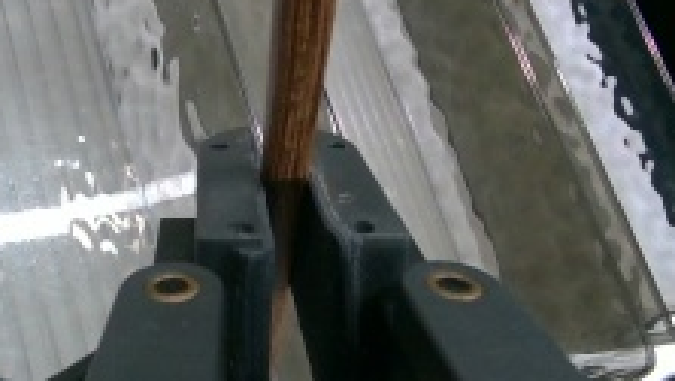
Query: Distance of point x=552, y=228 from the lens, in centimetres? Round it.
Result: 34 centimetres
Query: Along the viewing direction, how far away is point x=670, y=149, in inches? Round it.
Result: 19 inches
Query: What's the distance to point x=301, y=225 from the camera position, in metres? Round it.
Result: 0.09 metres
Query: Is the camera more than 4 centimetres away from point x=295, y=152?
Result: yes
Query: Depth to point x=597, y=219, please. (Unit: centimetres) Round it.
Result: 33 centimetres
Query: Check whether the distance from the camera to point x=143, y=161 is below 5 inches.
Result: no
